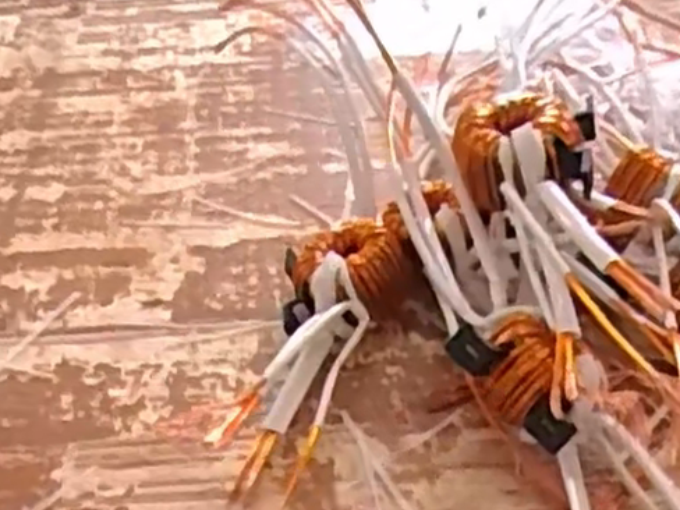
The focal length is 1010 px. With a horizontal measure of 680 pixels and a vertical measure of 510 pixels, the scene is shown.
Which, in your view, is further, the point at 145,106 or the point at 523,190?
the point at 145,106

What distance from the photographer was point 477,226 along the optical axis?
0.793 meters

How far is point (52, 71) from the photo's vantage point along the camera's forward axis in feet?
4.056

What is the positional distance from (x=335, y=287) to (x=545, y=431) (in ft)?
0.678

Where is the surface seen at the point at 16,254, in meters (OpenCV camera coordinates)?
(-0.297, -0.001, 0.925)

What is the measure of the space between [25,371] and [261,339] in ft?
0.619

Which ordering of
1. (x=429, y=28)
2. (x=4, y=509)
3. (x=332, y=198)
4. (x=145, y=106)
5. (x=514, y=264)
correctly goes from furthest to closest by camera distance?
1. (x=429, y=28)
2. (x=145, y=106)
3. (x=332, y=198)
4. (x=514, y=264)
5. (x=4, y=509)

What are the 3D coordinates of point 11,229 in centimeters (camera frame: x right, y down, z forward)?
(-31.4, -2.4, 96.8)

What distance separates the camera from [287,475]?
0.702m

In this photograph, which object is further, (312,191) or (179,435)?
(312,191)

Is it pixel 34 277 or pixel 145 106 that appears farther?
pixel 145 106

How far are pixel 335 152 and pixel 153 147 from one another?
19.7cm

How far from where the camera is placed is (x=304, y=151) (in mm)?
1069

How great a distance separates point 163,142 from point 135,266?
0.767 ft

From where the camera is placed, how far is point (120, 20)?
134.9 cm

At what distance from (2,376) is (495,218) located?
1.338ft

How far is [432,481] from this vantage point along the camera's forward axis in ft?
2.293

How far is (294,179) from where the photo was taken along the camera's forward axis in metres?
1.028

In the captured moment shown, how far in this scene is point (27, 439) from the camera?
0.732 m

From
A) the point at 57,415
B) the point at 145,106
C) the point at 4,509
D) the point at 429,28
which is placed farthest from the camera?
the point at 429,28

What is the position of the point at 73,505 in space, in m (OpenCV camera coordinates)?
(-0.183, 0.171, 0.679)

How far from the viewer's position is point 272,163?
1057 millimetres

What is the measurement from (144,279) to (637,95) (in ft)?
1.858
